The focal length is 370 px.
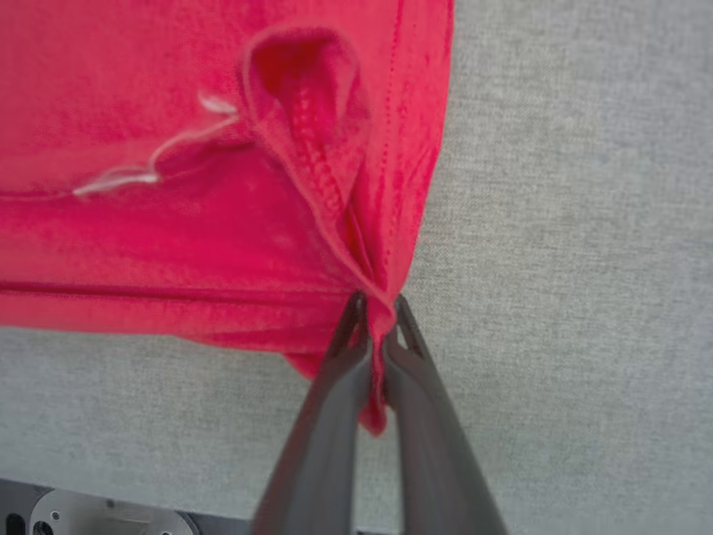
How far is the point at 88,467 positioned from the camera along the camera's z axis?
138 mm

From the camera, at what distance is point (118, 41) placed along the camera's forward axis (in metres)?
0.108

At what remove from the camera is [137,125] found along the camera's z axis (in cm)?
11.2

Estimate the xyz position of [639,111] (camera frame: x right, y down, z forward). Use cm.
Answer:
(9.0, -5.0, 11.2)

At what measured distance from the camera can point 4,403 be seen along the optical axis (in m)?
0.132

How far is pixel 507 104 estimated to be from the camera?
112 millimetres

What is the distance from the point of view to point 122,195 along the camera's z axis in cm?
11.1

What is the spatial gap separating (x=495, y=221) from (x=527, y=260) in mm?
17

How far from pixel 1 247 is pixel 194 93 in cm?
8.0

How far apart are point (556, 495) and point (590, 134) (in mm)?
130

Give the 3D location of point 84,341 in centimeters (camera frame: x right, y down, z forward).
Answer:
(-9.4, 2.6, 12.5)

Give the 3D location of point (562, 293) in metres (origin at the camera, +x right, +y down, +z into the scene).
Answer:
(0.069, 0.009, 0.120)

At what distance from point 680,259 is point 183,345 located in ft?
0.561

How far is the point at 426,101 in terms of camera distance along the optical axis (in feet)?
0.352

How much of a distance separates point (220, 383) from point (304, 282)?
50 millimetres

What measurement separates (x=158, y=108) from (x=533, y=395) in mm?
156

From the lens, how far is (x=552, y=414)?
0.127 m

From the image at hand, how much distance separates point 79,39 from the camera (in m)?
0.108
